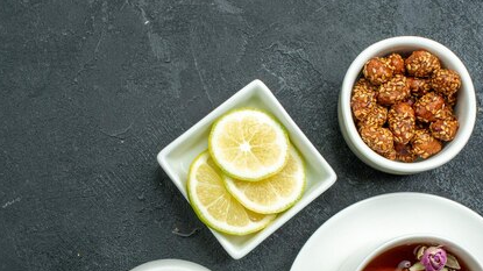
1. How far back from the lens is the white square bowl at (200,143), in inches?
I'd say 26.2 inches.
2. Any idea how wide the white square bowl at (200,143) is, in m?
It measures about 0.091 meters.
